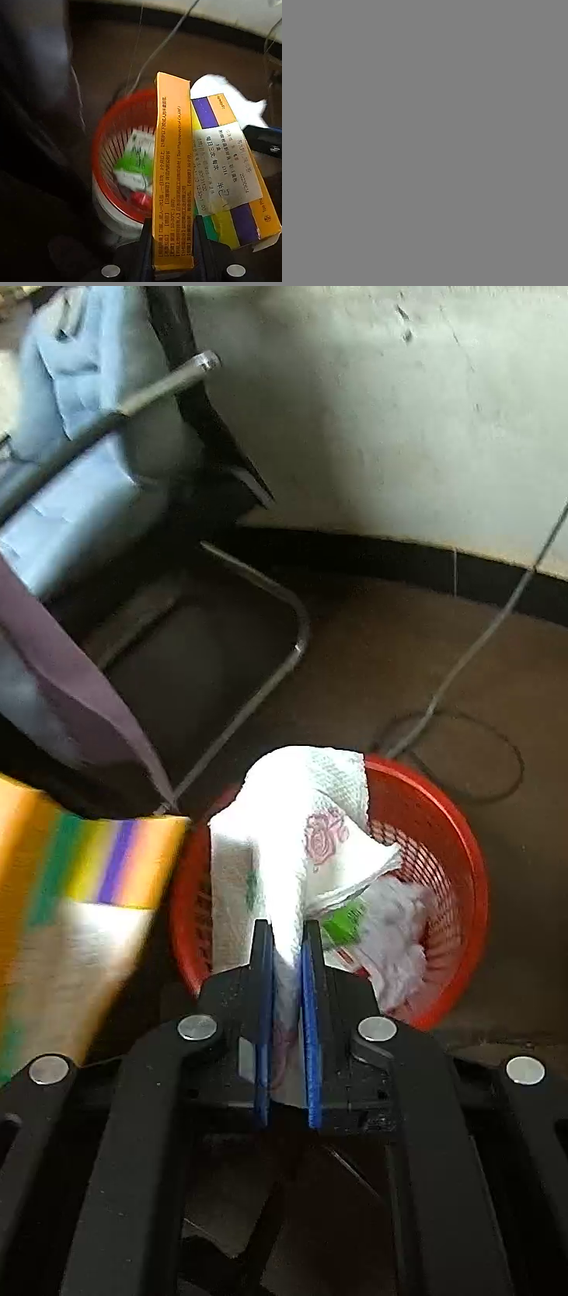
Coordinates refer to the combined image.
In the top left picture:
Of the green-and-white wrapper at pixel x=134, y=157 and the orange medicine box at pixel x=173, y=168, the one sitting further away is the green-and-white wrapper.
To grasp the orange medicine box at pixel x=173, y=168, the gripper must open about 1.8 cm.
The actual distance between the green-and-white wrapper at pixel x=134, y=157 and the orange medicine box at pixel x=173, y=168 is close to 34.4 cm.
